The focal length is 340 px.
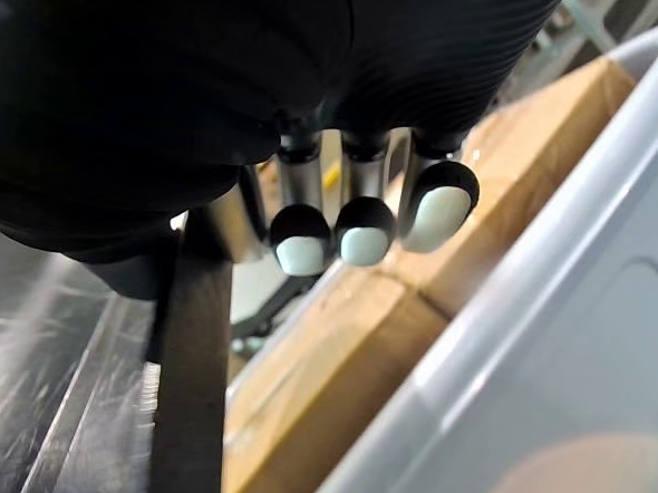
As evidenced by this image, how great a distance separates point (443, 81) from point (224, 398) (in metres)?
0.096

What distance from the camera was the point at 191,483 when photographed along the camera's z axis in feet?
0.283

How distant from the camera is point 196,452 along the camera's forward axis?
0.084 metres

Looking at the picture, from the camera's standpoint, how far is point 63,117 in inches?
1.75

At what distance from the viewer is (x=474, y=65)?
0.072m

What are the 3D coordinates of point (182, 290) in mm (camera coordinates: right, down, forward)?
(-40, 12, 90)

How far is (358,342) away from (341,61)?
0.671 feet

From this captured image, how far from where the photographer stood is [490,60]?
7.1 centimetres

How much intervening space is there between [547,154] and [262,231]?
23.4 cm

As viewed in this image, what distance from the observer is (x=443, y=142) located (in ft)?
0.317

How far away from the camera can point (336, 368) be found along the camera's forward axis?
0.780ft

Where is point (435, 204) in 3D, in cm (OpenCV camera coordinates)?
(3.1, -1.2, 10.0)

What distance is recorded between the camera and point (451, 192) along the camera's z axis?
0.097 meters

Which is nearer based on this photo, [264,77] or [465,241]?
[264,77]

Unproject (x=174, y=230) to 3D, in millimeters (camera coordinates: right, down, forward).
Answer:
(-42, -4, 91)

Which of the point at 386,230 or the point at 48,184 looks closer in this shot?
the point at 48,184

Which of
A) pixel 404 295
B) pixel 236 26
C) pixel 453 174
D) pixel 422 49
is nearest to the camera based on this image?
pixel 236 26

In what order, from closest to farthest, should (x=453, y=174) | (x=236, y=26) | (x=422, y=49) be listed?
(x=236, y=26)
(x=422, y=49)
(x=453, y=174)

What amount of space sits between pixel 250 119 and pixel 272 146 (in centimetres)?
1.0

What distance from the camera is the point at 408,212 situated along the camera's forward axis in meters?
0.107

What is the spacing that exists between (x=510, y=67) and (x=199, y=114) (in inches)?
2.57

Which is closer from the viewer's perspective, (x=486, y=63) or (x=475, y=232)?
(x=486, y=63)
